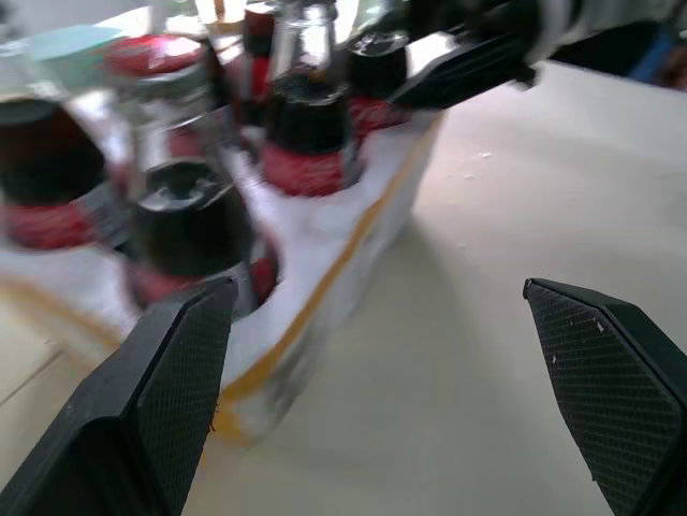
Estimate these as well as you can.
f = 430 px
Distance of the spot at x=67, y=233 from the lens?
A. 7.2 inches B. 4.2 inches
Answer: A
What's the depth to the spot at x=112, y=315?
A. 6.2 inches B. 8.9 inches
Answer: A
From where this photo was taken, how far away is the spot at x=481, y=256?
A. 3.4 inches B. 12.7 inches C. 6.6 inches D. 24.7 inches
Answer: B
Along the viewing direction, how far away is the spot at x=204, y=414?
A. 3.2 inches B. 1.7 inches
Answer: A
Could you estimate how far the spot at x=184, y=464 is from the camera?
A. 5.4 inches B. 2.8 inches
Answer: B
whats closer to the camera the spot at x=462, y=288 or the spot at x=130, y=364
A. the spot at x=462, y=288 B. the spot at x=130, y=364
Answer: B
